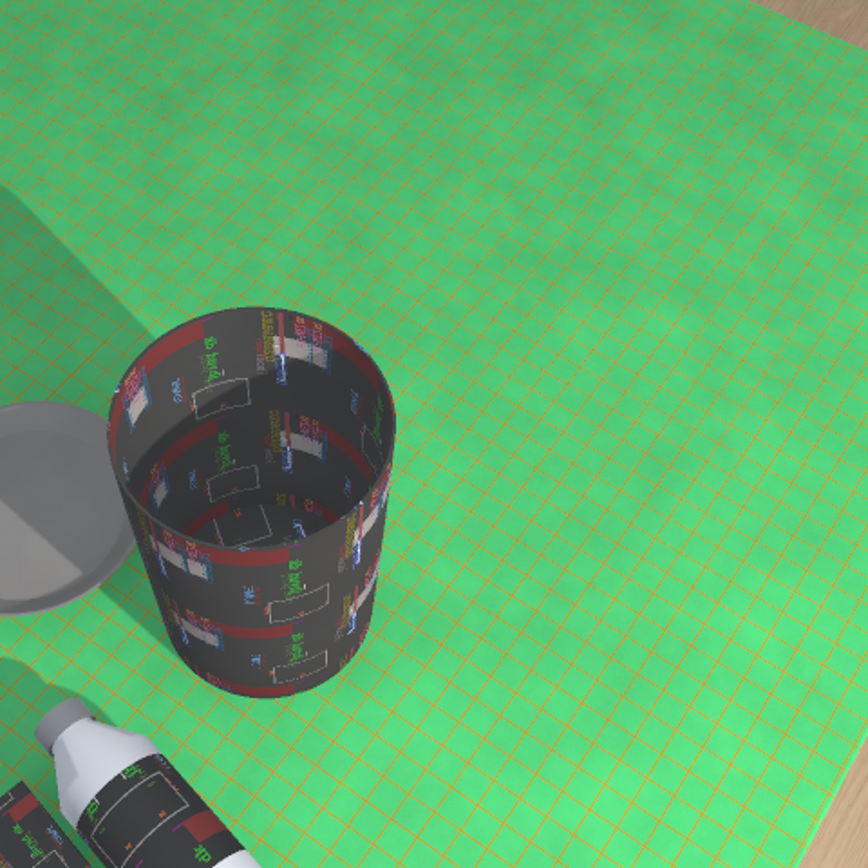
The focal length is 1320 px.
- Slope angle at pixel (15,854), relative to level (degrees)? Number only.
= 0
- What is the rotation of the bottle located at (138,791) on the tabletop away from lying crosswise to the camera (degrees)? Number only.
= 45
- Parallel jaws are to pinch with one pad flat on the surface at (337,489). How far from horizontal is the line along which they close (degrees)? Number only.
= 2
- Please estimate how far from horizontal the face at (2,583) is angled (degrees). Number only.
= 0
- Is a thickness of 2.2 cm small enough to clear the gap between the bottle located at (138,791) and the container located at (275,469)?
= Yes.
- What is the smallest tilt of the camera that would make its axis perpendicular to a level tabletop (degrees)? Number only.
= 33
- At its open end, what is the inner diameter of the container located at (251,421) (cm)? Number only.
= 13.0
